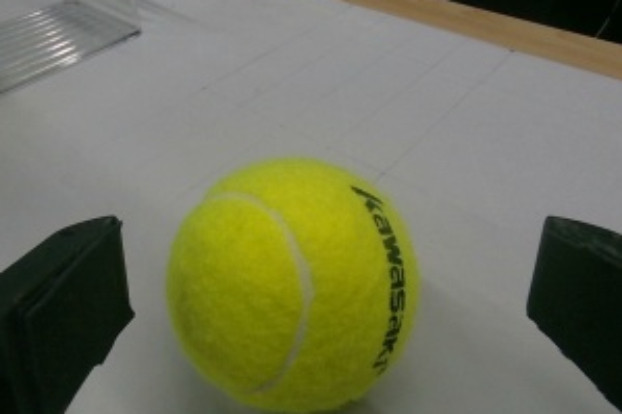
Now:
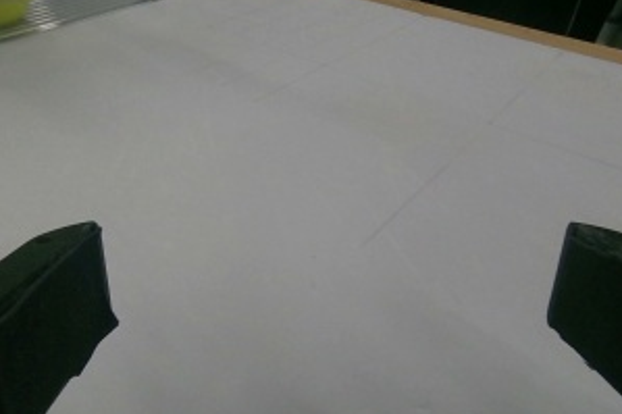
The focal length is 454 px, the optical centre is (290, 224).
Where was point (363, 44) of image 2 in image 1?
[434, 120]
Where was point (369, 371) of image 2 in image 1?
out of view
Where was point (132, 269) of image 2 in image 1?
out of view
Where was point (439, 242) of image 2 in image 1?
out of view
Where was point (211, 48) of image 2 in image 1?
[205, 140]
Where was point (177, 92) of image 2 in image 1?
[152, 253]
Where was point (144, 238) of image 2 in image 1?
out of view
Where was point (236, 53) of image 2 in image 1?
[243, 148]
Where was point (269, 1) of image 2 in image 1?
[286, 32]
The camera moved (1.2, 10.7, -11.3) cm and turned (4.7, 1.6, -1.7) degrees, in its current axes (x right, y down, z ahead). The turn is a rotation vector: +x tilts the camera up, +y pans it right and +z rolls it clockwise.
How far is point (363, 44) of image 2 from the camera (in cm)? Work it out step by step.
Match in image 1: (434, 120)
Lens distortion: small
Without the rotation = (434, 120) rotated by (-4.7, -1.6, 1.7) degrees = (421, 163)
Shift in y = 163 - 44 = 119 px
Pixels from centre = 163 - 224 = -61 px
Depth = (focal length × move down - pixels from centre × move ahead) / shift = (454 × 10.7 - (-61) × (-11.3)) / 119 = (4857.8 - 689.3) / 119 = 4168.5 / 119 = 35.0 cm
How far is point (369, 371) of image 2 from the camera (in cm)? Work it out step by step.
Match in image 1: out of view, so can't triangulate
Estimated depth ≈ 14.6 cm
